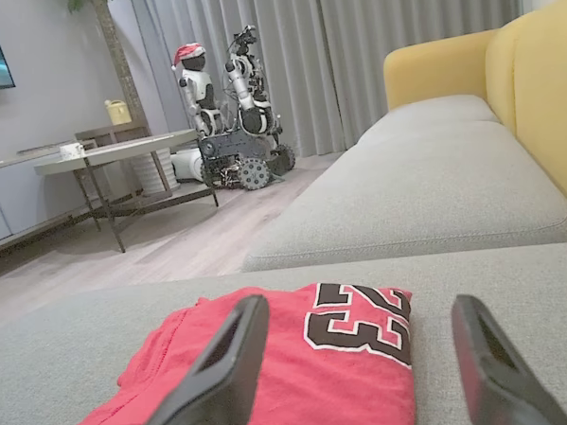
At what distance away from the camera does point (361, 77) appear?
3.817 meters

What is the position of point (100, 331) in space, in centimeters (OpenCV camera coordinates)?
(-19.3, 12.8, 51.9)

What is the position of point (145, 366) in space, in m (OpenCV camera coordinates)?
(-0.105, 0.119, 0.366)

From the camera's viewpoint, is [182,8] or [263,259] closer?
[263,259]

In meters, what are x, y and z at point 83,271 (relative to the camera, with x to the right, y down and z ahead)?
(-0.871, 0.267, 2.193)

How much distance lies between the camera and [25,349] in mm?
533

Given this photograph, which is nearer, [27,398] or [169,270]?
[27,398]

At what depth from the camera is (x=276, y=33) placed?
394.1 centimetres

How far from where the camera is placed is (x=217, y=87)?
13.694 feet

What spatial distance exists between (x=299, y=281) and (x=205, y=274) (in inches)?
52.44

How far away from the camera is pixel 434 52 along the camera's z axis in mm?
2780

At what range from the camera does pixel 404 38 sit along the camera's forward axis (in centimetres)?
362.6

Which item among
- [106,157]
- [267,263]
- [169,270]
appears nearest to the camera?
[267,263]

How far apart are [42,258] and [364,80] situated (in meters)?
2.601

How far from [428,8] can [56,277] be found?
3044mm

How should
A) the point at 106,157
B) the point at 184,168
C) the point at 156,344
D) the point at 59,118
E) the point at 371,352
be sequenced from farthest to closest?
1. the point at 184,168
2. the point at 59,118
3. the point at 106,157
4. the point at 156,344
5. the point at 371,352

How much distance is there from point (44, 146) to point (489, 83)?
2637 mm

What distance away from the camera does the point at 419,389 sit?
285 millimetres

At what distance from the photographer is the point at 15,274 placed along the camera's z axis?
7.823 ft

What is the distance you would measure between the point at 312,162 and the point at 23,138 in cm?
190.6

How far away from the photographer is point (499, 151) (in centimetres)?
104.8

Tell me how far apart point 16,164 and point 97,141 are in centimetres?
64.0
